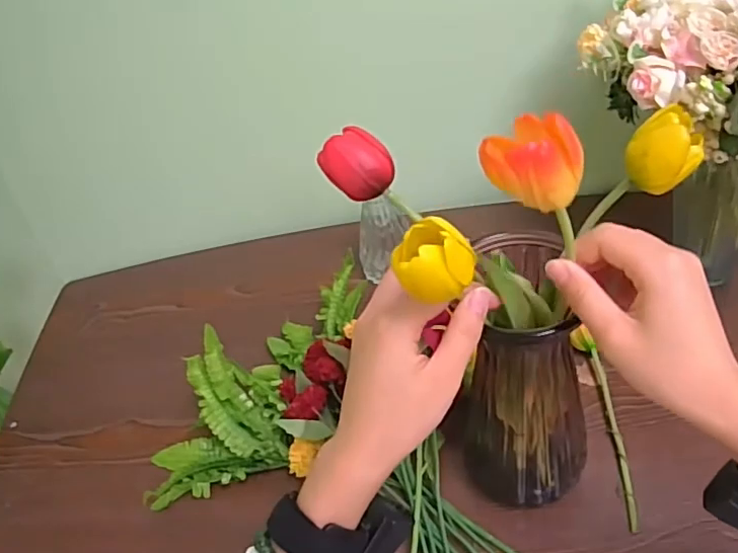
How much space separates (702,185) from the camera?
54.7 centimetres

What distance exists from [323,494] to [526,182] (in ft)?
0.633

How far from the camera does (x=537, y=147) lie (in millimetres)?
254

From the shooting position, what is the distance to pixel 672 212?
1.998 feet

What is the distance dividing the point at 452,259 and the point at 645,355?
0.340 feet

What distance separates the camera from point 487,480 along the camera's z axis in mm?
468

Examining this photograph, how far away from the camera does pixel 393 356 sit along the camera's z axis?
12.90 inches

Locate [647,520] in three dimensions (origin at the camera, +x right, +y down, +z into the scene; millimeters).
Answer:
(222, 192, 435)

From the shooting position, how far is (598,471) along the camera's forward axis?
0.478m

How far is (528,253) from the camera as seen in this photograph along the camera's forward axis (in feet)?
1.330

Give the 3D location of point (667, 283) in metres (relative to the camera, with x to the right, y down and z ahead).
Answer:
(0.140, 0.000, 0.271)

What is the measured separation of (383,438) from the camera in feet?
1.071

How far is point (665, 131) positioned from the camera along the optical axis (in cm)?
29.3

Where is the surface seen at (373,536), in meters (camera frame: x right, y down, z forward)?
(0.000, 0.156, 0.353)
